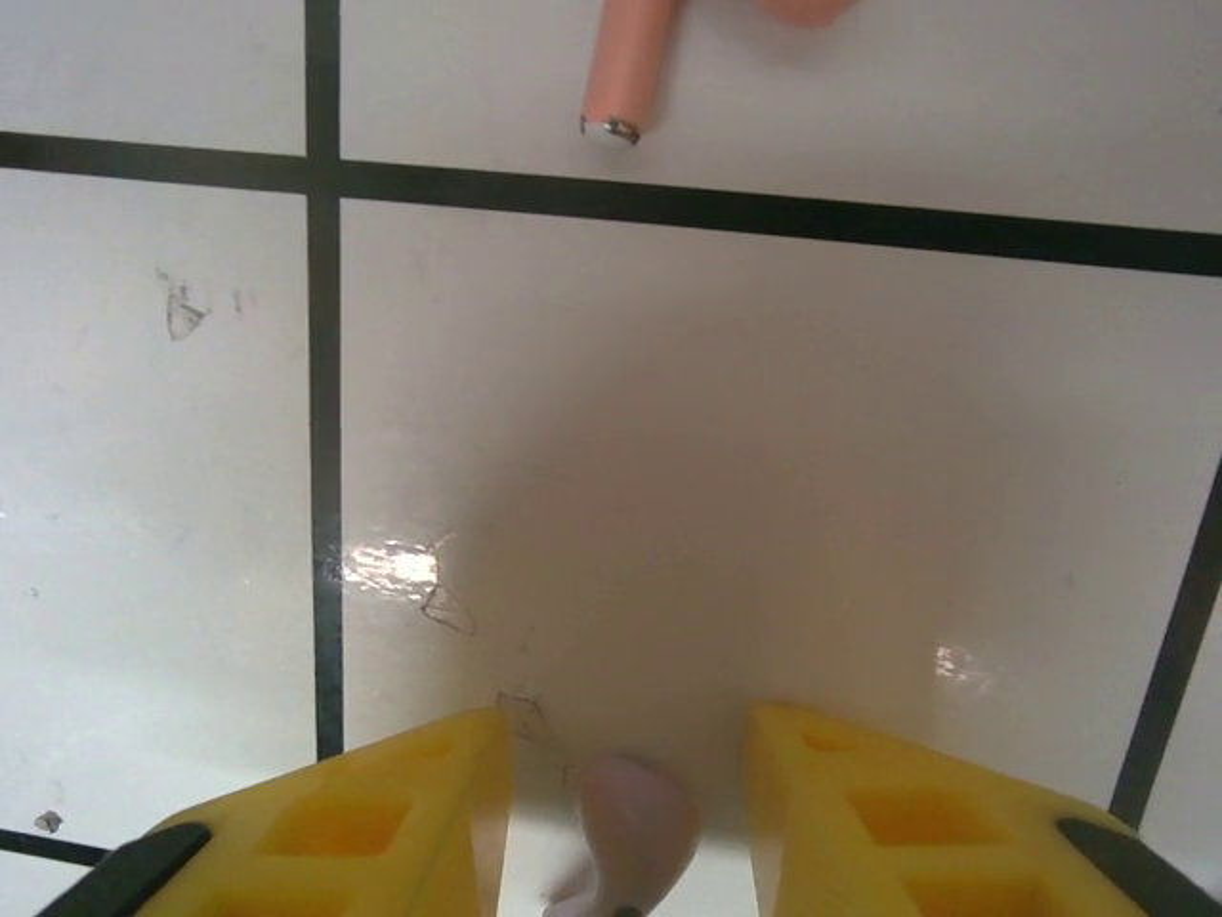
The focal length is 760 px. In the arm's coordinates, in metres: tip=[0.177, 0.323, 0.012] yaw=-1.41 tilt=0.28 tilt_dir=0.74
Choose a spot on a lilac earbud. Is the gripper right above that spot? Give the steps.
Lilac earbud: pixel (640, 841)
Spot straight below the gripper: (629, 734)
Offset right in the picture ≈ 0.002 m
Offset up in the picture ≈ -0.011 m
Picture right, in the arm's axes = (cos(yaw), sin(yaw)) = (cos(-1.41), sin(-1.41)) = (0.160, -0.987)
Picture up, in the arm's axes = (-sin(yaw), cos(yaw)) = (0.987, 0.160)
Move = offset right × picture right + offset up × picture up = 0.002 × (0.160, -0.987) + (-0.011) × (0.987, 0.160) = (-0.011, -0.004) m
Target = tip + move = (0.177, 0.323) + (-0.011, -0.004) = (0.166, 0.319) m
Length of the move = √((-0.011)² + (-0.004)²) = 0.012 m
Lined up (within 0.02 m)? 0.012 < 0.02, so yes
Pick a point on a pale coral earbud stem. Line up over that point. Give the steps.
Pale coral earbud stem: pixel (627, 67)
Spot straight below the gripper: (629, 734)
Offset right in the picture ≈ 0.002 m
Offset up in the picture ≈ 0.076 m
Picture right, in the arm's axes = (cos(yaw), sin(yaw)) = (cos(-1.41), sin(-1.41)) = (0.160, -0.987)
Picture up, in the arm's axes = (-sin(yaw), cos(yaw)) = (0.987, 0.160)
Move = offset right × picture right + offset up × picture up = 0.002 × (0.160, -0.987) + 0.076 × (0.987, 0.160) = (0.075, 0.010) m
Target = tip + move = (0.177, 0.323) + (0.075, 0.010) = (0.252, 0.333) m
Length of the move = √(0.075² + 0.010²) = 0.076 m
Lined up before the move (within 0.02 m)? 0.076 ≥ 0.02, so no
